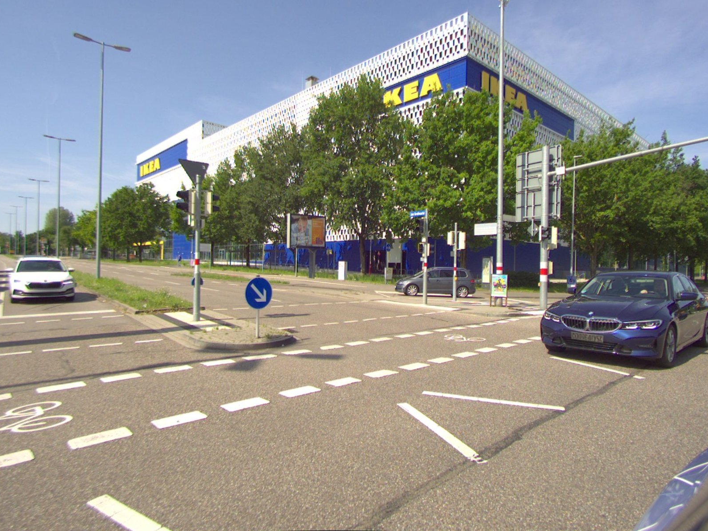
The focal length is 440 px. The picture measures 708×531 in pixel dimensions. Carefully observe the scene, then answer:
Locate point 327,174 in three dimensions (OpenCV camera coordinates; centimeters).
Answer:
(-237, -781, 3900)

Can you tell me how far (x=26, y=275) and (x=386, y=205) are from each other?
25308 millimetres

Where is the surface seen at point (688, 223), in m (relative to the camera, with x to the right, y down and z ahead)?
(30.98, -3.76, 42.13)

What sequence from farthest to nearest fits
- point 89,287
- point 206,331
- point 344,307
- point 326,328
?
point 89,287, point 344,307, point 326,328, point 206,331

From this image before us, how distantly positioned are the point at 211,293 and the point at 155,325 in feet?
29.7

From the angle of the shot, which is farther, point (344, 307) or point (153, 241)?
point (153, 241)

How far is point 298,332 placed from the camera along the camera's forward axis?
9.52m

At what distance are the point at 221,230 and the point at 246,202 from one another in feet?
35.6

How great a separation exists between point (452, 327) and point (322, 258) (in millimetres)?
57817

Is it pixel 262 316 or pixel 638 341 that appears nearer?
pixel 638 341

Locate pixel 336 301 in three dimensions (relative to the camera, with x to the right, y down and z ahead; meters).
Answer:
(-0.67, 1.33, 16.82)

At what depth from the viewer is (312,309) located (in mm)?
14084

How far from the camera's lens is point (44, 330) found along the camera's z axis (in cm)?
902

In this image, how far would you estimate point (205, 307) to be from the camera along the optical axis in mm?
13033

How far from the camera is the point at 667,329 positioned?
6.59 meters

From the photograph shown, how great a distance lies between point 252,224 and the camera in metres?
48.3

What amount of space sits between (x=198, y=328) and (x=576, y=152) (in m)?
36.3

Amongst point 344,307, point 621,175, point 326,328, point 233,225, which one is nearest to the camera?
point 326,328

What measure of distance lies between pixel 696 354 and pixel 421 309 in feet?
25.5

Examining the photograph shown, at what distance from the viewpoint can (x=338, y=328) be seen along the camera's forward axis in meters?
10.4

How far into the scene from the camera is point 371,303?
16.6m

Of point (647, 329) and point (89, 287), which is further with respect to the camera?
point (89, 287)

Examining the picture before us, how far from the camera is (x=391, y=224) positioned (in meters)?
38.4
